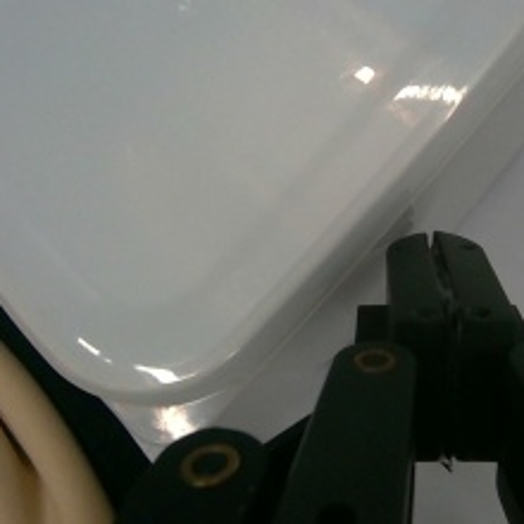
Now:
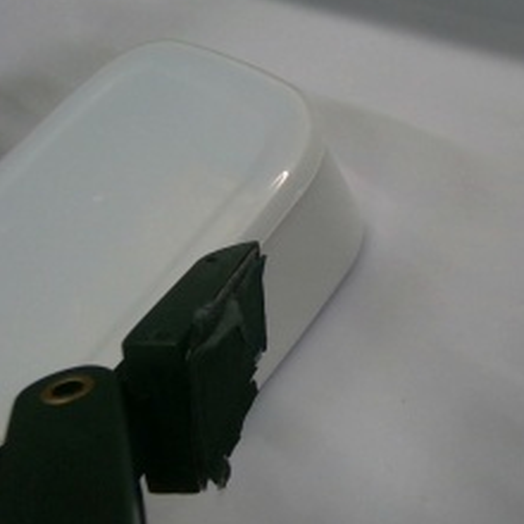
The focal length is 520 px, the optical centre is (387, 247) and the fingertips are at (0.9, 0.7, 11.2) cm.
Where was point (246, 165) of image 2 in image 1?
[426, 15]
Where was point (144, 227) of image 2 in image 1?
[258, 80]
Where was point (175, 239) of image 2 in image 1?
[311, 122]
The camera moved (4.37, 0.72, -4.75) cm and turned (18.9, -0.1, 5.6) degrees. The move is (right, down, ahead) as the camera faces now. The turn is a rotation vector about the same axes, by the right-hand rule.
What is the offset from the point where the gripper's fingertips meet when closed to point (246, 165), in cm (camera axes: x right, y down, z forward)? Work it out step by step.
Same point in image 1: (426, 15)
Lens distortion: small
Corrected for the turn = (426, 15) rotated by (-18.9, 0.1, -5.6) degrees = (411, 198)
Shift in x = 411 − 246 = 165 px
Pixels from centre = 411 − 387 = 24 px
Depth = (focal length × move right − pixels from centre × move ahead) / shift = (520 × 4.37 − 24 × (-4.75)) / 165 = (2272.4 − (-114)) / 165 = 2386.4 / 165 = 14.5 cm
Right of the camera = (x − centre x) × depth / focal length = (246 − 387) × 14.5 / 520 = -3.9 cm
Down from the camera = (y − centre y) × depth / focal length = (165 − 247) × 14.5 / 520 = -2.3 cm
Offset = (right, down, depth) − fingertips = (-3.9, -2.3, 14.5) − (0.9, 0.7, 11.2) = (-4.8, -3.0, 3.3) cm
Is that point where the fingertips would close? no
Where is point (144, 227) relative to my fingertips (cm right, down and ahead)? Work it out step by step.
Same point in image 1: (258, 80)
Lens distortion: small
Corrected for the turn = (258, 80) rotated by (-18.9, 0.1, -5.6) degrees = (258, 269)
Shift in x = 258 − 144 = 114 px
Pixels from centre = 258 − 387 = -129 px
Depth = (focal length × move right − pixels from centre × move ahead) / shift = (520 × 4.37 − (-129) × (-4.75)) / 114 = (2272.4 − 612.75) / 114 = 1659.65 / 114 = 14.6 cm
Right of the camera = (x − centre x) × depth / focal length = (144 − 387) × 14.6 / 520 = -6.8 cm
Down from the camera = (y − centre y) × depth / focal length = (227 − 247) × 14.6 / 520 = -0.6 cm
Offset = (right, down, depth) − fingertips = (-6.8, -0.6, 14.6) − (0.9, 0.7, 11.2) = (-7.7, -1.3, 3.4) cm
Is that point where the fingertips would close? no
